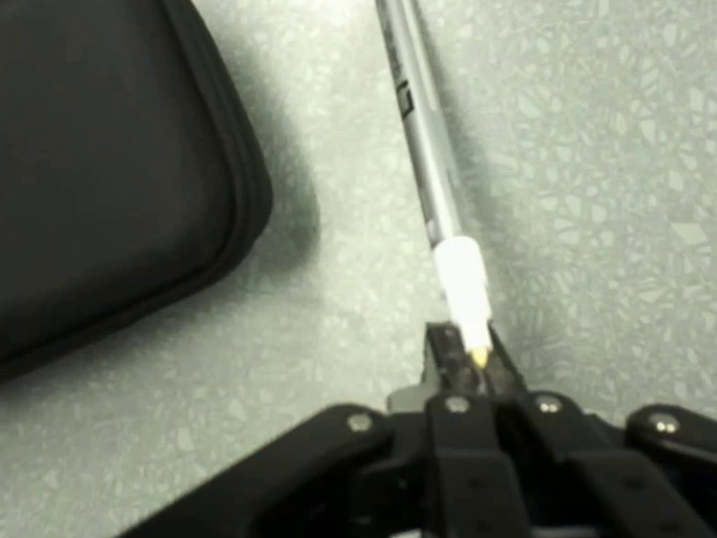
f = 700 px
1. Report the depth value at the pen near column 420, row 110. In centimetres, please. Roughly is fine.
19
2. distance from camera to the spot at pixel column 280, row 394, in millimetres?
219
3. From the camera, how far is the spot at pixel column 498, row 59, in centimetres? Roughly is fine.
21
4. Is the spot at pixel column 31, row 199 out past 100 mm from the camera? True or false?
true
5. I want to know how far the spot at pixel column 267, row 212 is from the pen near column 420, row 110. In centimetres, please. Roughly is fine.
5
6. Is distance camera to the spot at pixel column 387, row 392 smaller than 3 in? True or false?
false
